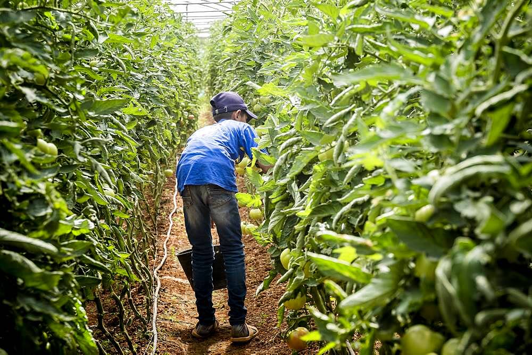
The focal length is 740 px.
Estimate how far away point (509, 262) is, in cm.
189.9
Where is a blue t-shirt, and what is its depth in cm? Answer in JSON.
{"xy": [215, 154], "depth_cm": 357.9}
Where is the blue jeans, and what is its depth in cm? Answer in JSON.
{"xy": [204, 251], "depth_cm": 366.9}
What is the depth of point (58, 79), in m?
2.399
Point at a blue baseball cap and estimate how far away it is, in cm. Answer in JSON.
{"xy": [229, 104], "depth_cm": 383.3}
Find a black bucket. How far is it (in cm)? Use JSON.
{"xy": [215, 268], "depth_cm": 395.6}
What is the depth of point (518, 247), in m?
1.843
